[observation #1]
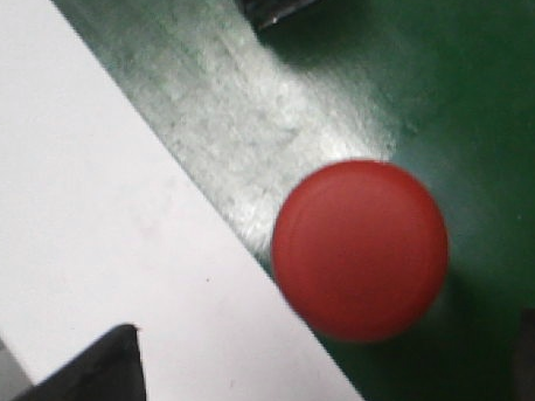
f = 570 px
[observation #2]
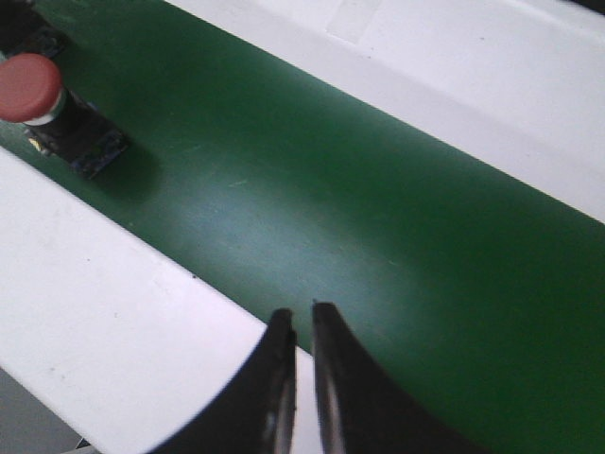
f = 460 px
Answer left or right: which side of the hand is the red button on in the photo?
Left.
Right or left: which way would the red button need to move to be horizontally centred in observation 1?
Left.
